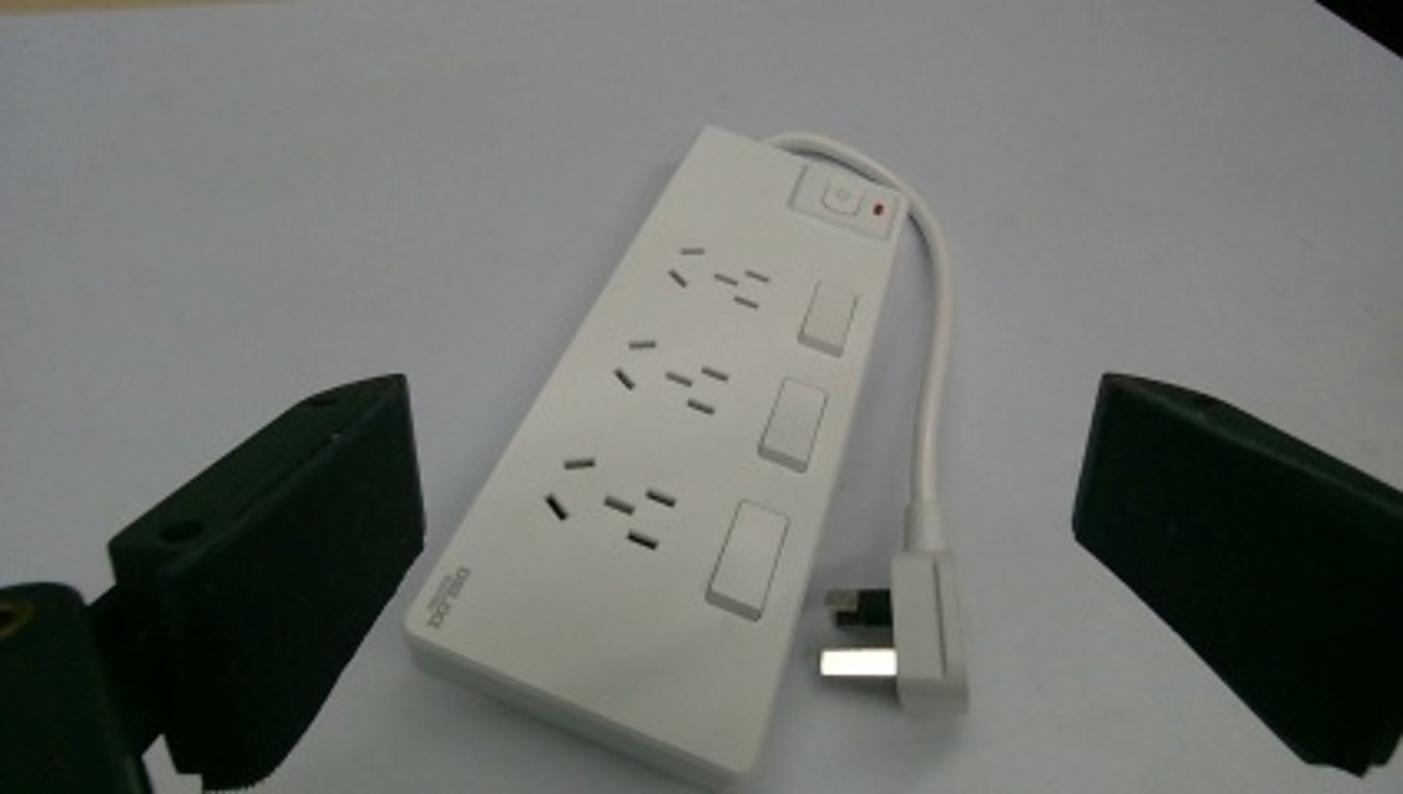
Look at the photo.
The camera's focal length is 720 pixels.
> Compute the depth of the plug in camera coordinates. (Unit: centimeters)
16.9 cm
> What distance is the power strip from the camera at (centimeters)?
18.9 cm
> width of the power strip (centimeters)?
8.4 cm
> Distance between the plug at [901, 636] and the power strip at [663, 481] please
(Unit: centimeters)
7.0 cm
